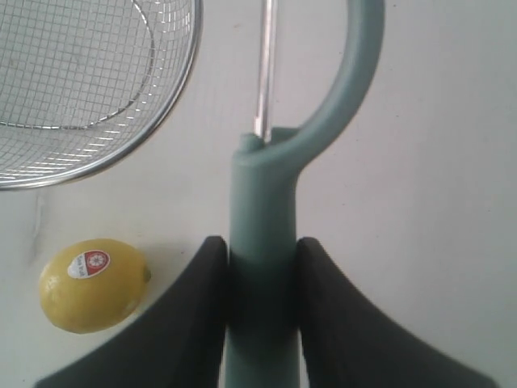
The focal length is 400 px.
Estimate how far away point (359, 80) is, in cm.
10.5
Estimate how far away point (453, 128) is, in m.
0.266
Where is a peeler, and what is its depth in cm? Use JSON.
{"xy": [262, 210], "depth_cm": 10.7}
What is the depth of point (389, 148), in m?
0.269
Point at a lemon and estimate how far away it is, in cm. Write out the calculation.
Position in the image: (94, 284)
Edges: (79, 243), (109, 327)
Apparent size = √((109 - 79)² + (327 - 243)²) = 89 px
Actual size ≈ 5.3 cm
Depth = focal length × actual size / apparent size = 400 × 5.3 / 89 = 23.8 cm
